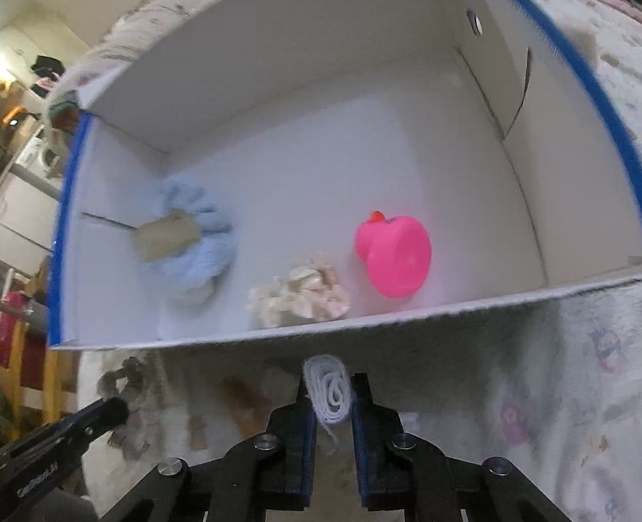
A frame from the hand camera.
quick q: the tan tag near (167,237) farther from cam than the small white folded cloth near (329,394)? Yep.
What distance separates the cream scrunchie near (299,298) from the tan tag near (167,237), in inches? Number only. 4.2
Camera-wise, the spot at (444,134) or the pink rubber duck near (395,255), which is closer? pink rubber duck near (395,255)
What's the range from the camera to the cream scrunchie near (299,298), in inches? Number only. 7.2
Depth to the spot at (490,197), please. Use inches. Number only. 7.1
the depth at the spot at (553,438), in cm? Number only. 11.0
